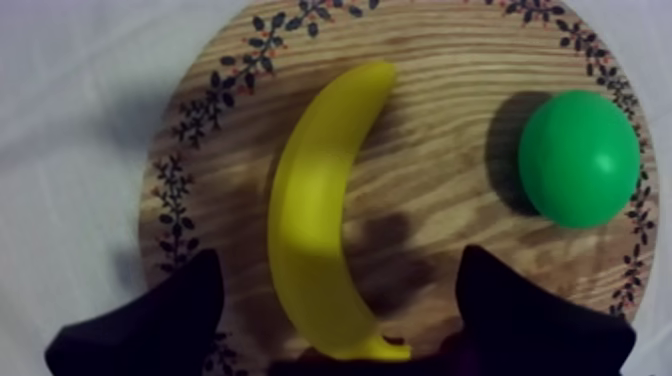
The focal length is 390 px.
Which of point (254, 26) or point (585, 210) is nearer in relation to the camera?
point (585, 210)

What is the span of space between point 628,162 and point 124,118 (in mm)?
271

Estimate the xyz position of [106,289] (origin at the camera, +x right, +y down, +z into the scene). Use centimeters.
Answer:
(-14.0, 6.0, 20.1)

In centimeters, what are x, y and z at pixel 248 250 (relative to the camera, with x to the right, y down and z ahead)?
(-4.6, 3.1, 19.9)

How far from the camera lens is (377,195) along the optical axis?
0.680ft

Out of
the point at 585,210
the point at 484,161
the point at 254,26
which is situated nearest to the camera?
the point at 585,210

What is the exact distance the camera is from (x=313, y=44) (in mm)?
194

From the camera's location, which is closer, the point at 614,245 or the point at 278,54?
the point at 278,54

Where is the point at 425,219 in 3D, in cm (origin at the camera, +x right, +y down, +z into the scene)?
(5.0, 1.6, 21.1)

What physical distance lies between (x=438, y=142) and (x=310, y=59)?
83 mm

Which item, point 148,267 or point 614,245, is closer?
point 148,267

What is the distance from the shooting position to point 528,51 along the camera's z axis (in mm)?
204

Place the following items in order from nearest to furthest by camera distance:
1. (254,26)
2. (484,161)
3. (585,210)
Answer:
1. (585,210)
2. (254,26)
3. (484,161)

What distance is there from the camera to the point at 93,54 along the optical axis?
0.627ft

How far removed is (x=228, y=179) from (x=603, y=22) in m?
0.275

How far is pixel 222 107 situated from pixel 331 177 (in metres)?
0.070

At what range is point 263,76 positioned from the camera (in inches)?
7.55

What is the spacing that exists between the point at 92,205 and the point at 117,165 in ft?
0.099

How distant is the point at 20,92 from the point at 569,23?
0.364m

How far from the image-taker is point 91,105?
7.62 inches

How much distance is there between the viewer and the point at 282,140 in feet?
0.644

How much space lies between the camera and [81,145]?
19.5 cm

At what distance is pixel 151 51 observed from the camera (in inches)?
7.64
